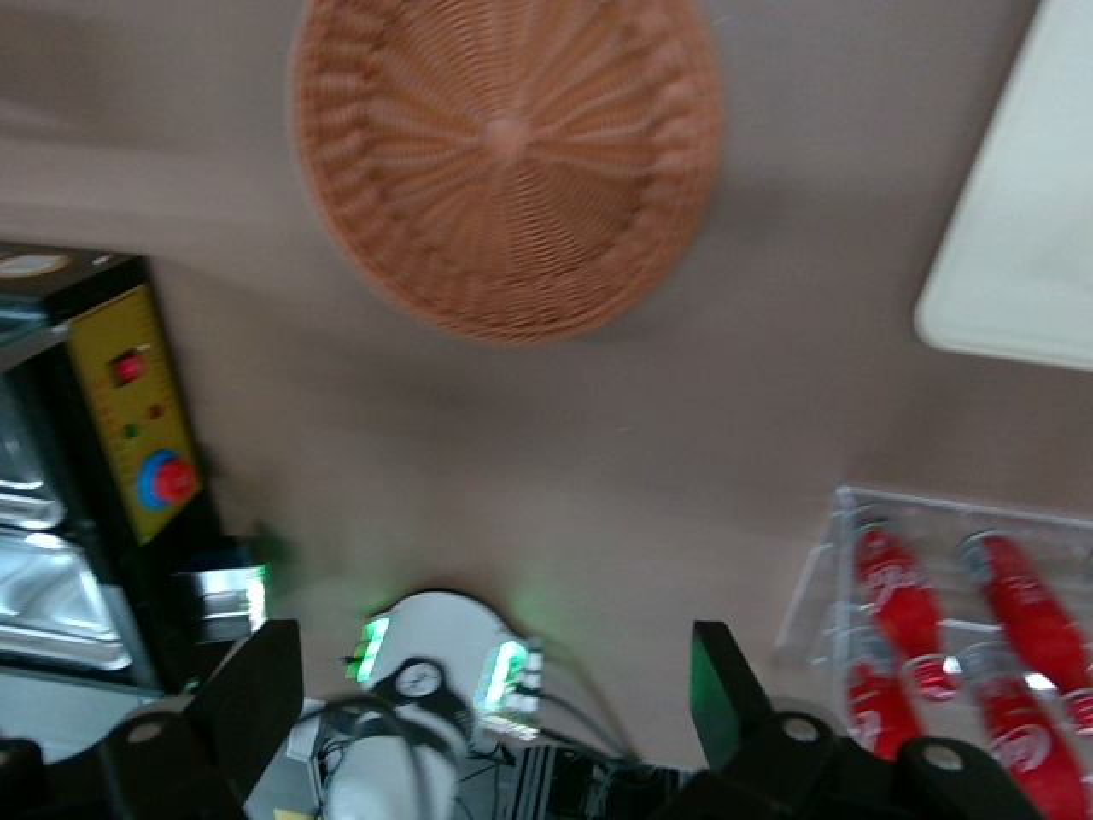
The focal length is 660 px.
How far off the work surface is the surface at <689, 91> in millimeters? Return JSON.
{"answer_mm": 48}
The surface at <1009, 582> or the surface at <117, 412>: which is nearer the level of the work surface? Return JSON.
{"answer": "surface at <1009, 582>"}
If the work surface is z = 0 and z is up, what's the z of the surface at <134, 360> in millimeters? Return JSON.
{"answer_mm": 58}
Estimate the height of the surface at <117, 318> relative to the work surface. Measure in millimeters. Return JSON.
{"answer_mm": 60}
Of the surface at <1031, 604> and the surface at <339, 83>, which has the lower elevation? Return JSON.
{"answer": "surface at <339, 83>"}
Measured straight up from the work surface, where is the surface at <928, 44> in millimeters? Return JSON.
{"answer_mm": 0}
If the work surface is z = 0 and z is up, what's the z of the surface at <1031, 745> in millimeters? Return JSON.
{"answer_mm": 167}
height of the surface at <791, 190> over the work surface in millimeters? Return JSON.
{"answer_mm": 0}
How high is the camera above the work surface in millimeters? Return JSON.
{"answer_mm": 527}
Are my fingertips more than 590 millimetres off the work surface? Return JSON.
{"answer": false}
